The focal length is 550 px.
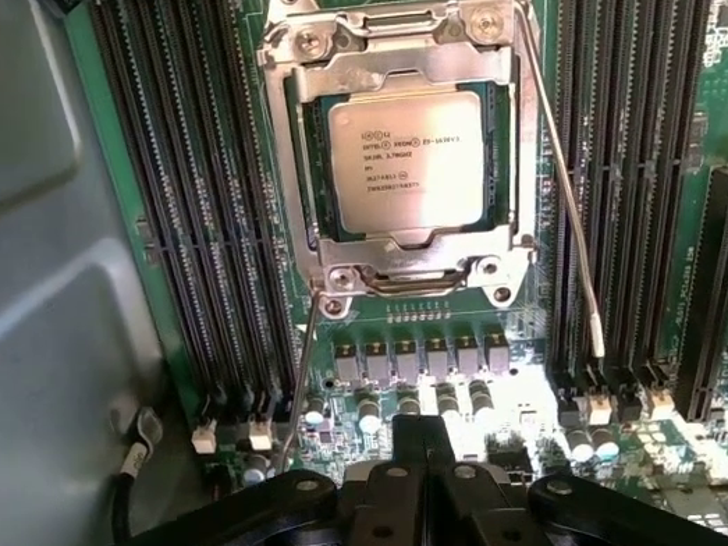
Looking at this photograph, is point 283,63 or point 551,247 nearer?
point 283,63

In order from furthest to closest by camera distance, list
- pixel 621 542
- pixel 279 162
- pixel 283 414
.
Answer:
pixel 283 414
pixel 279 162
pixel 621 542

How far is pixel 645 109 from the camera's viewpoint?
0.152 metres

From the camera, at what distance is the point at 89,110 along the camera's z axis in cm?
15.8

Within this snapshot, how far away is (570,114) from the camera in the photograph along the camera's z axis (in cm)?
15.2

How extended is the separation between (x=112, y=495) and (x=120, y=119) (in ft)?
0.372

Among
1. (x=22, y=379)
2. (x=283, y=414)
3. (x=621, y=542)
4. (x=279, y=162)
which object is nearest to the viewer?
(x=621, y=542)

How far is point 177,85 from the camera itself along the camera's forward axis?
0.155m

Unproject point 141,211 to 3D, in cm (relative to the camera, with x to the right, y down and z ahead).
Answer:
(-6.9, -1.9, 17.2)

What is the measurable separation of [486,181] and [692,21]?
0.067 metres

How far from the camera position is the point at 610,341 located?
0.181 metres

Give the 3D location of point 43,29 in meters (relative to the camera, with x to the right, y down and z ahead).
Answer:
(-0.084, -0.064, 0.146)

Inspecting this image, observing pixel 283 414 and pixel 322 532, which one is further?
pixel 283 414

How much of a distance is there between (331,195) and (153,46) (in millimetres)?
62

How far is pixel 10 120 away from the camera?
0.132 m

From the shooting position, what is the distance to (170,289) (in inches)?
7.14

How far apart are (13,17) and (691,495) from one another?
10.78 inches

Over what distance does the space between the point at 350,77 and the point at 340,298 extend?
70 millimetres

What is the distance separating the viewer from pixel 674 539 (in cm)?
8.2

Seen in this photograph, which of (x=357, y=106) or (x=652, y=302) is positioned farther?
(x=652, y=302)

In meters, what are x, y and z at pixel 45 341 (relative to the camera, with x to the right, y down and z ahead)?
(-0.082, 0.018, 0.142)

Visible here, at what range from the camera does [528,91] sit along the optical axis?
15.1 cm

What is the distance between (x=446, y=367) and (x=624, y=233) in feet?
0.232
